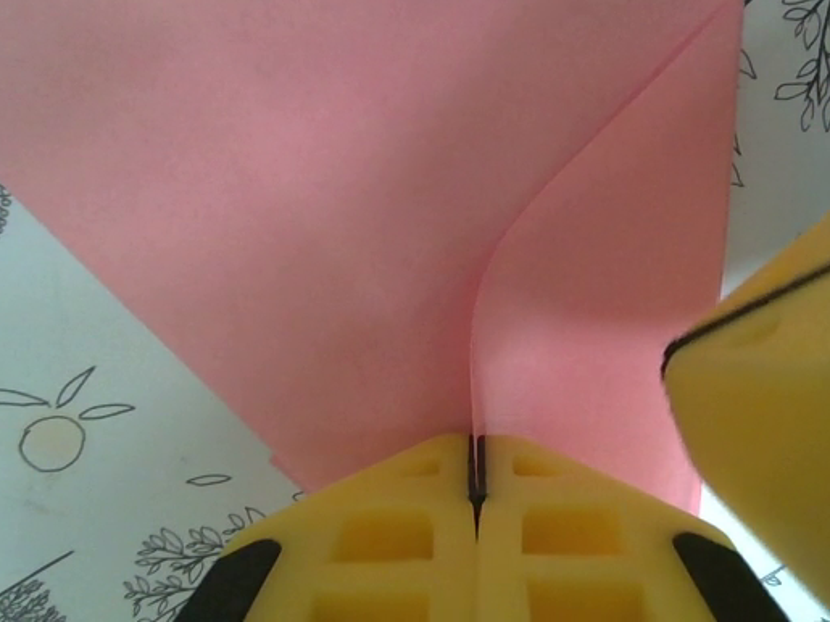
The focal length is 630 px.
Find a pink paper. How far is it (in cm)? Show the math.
Location: (374, 115)
Endpoints: (0, 178), (727, 178)
Size in the image = 727 - 0 = 727 px
Real size ~ 10.2 cm
Depth = focal length * real size / size in the image = 630 * 10.2 / 727 = 8.8 cm
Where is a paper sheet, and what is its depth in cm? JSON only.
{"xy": [166, 472], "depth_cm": 8.9}
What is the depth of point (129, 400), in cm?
8.7
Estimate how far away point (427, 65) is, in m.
0.09
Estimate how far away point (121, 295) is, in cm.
8.5
